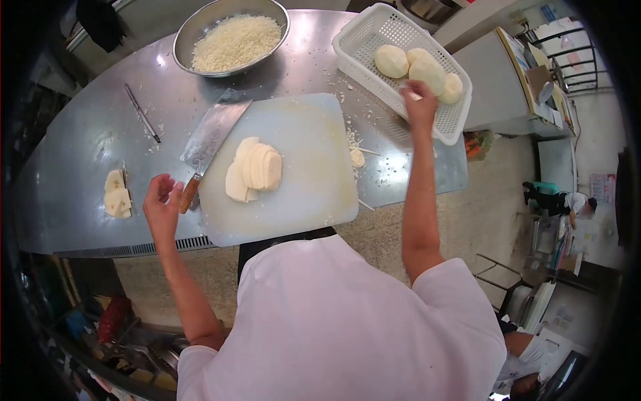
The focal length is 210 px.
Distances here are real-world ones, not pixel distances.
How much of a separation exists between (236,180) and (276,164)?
0.099 m

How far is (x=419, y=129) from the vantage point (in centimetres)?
34.0

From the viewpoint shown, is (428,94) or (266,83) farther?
(266,83)

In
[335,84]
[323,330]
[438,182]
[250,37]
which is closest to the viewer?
[323,330]

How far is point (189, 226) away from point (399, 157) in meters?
0.628

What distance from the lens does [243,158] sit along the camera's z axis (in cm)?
42.9

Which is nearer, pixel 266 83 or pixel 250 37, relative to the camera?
pixel 250 37

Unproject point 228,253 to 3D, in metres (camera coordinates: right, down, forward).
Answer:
(-0.695, 0.403, 1.409)

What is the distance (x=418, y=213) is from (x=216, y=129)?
0.487m

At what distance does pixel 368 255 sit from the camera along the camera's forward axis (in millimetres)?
1620

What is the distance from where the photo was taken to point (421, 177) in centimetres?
35.9

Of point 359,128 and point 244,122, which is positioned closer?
point 244,122

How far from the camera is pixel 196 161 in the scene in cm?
42.6

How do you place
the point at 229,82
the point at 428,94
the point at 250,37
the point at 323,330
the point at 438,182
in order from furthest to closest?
the point at 438,182
the point at 229,82
the point at 250,37
the point at 428,94
the point at 323,330

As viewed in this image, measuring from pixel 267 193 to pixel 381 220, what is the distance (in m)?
1.288

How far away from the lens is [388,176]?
565 mm

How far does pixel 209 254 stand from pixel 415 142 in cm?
149.6

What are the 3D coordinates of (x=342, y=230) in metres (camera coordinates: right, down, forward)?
(0.160, 0.218, 1.478)

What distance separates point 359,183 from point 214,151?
386 mm

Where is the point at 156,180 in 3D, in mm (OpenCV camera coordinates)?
(-301, -35, 287)

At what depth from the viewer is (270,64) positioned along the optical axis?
0.480 meters

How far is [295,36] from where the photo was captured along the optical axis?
0.481 metres

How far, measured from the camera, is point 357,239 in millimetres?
1583
